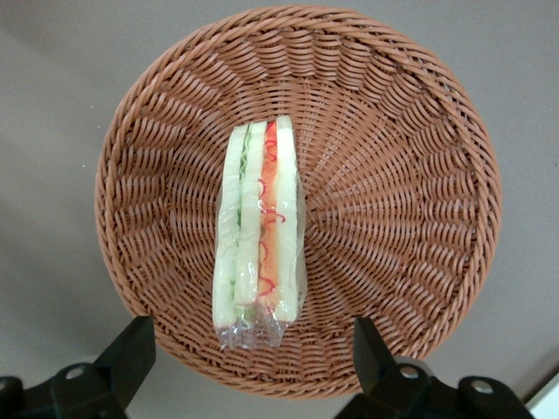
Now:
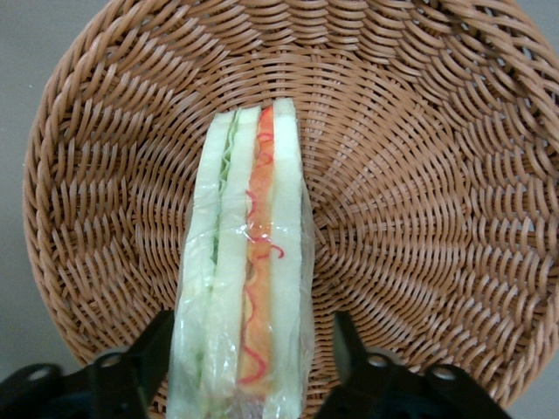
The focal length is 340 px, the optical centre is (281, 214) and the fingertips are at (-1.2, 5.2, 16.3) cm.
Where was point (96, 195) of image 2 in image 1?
[144, 187]
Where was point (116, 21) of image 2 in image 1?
[169, 65]
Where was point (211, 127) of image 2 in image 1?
[232, 136]
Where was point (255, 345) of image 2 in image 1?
[267, 274]
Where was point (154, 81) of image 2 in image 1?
[189, 103]
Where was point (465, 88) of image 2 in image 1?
[411, 108]
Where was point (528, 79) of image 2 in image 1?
[446, 104]
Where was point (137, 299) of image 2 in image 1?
[171, 268]
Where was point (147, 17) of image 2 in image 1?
[190, 62]
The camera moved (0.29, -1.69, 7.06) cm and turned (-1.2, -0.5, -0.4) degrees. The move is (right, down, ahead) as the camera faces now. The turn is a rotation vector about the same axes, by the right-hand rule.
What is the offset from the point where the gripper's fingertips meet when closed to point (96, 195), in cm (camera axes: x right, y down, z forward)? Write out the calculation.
In image 1: (144, 187)
Lens distortion: small
With the camera's turn undone = (144, 187) rotated by (1.2, 0.5, 0.4) degrees = (147, 179)
Shift in x = 147 - 96 = 51 px
Pixels from centre = 147 - 281 = -134 px
Depth = (focal length · move right - pixels from centre · move ahead) / shift = (340 · 0.29 - (-134) · 7.06) / 51 = (98.6 - (-946.04)) / 51 = 1044.64 / 51 = 20.5 cm
Right of the camera = (x - centre x) · depth / focal length = (96 - 281) · 20.5 / 340 = -11.2 cm
Down from the camera = (y - centre y) · depth / focal length = (195 - 214) · 20.5 / 340 = -1.1 cm
From the fingertips = (right, down, depth) - fingertips = (-11.2, -1.1, 20.5) - (-1.2, 5.2, 16.3) = (-10.0, -6.3, 4.2) cm
Is that point where the fingertips would close? no
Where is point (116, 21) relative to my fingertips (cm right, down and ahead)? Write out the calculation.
In image 1: (169, 65)
Lens distortion: small
With the camera's turn undone = (169, 65) rotated by (1.2, 0.5, 0.4) degrees = (172, 56)
Shift in x = 172 - 116 = 56 px
Pixels from centre = 172 - 281 = -109 px
Depth = (focal length · move right - pixels from centre · move ahead) / shift = (340 · 0.29 - (-109) · 7.06) / 56 = (98.6 - (-769.54)) / 56 = 868.14 / 56 = 15.5 cm
Right of the camera = (x - centre x) · depth / focal length = (116 - 281) · 15.5 / 340 = -7.5 cm
Down from the camera = (y - centre y) · depth / focal length = (21 - 214) · 15.5 / 340 = -8.8 cm
From the fingertips = (right, down, depth) - fingertips = (-7.5, -8.8, 15.5) - (-1.2, 5.2, 16.3) = (-6.3, -14.0, -0.8) cm
Is that point where the fingertips would close? no
